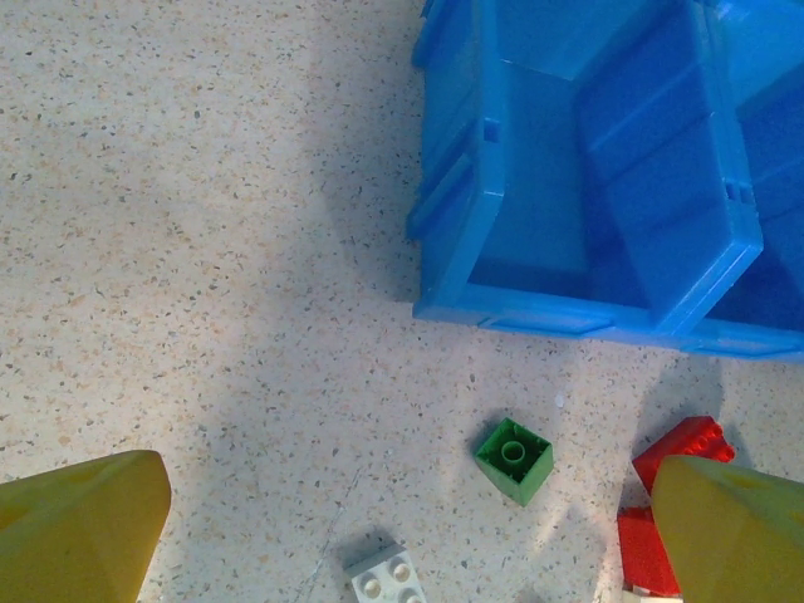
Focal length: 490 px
How far ahead of your fingertips is the small green brick, counting only the way the gripper faces?
(A) 0.219 metres (B) 0.146 metres
B
Does the small green brick lie left or right of the jaws?
(A) left (B) right
B
